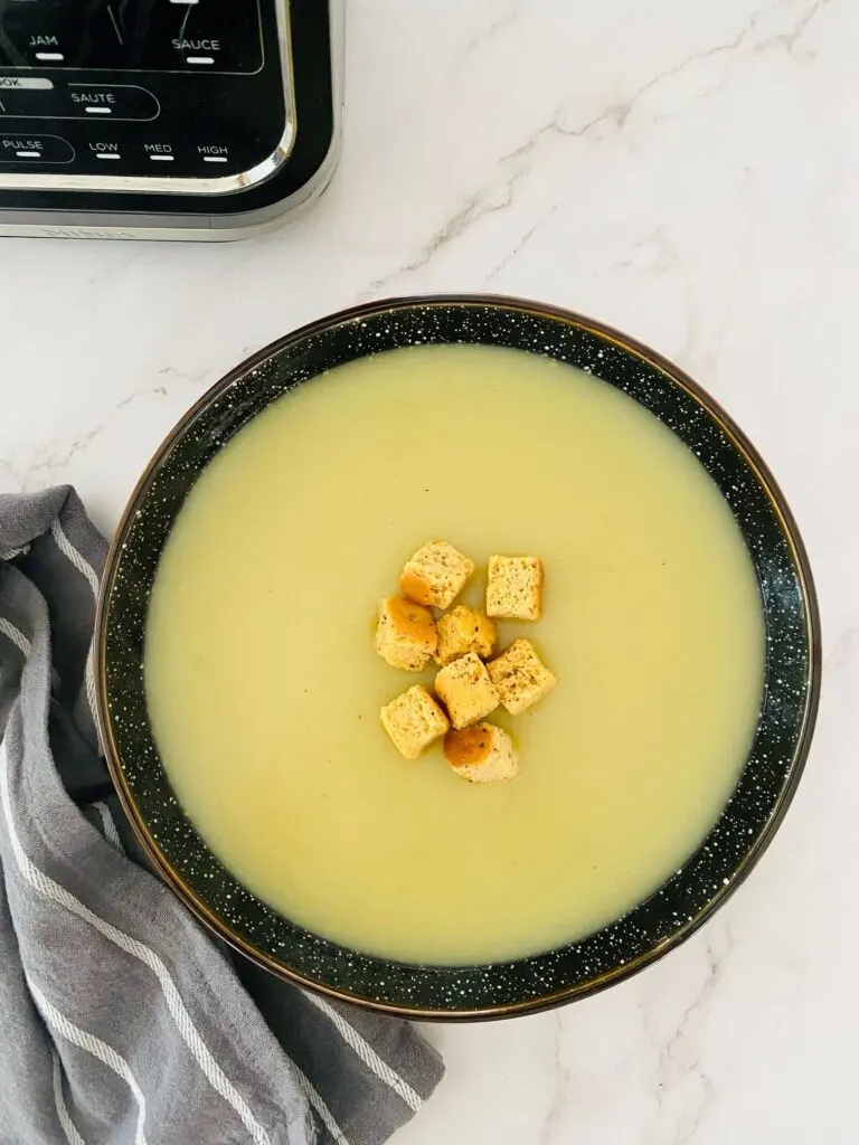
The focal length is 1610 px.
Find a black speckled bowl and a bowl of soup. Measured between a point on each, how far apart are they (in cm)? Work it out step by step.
Black speckled bowl: pixel (699, 869), depth ≈ 38.3 cm
Bowl of soup: pixel (314, 679), depth ≈ 38.3 cm
Gap in the image plane ≈ 10.2 cm
Depth gap = 38.3 − 38.3 = 0.0 cm
Distance = √(gap in the image plane² + depth gap²) = √(10.2² + 0.0²) = 10.2 cm
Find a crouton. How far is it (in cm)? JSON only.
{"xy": [466, 690], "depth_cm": 37.6}
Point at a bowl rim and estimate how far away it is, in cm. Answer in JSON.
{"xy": [740, 447], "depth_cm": 37.4}
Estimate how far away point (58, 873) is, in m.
0.401
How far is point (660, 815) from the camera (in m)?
0.384
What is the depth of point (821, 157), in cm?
42.0
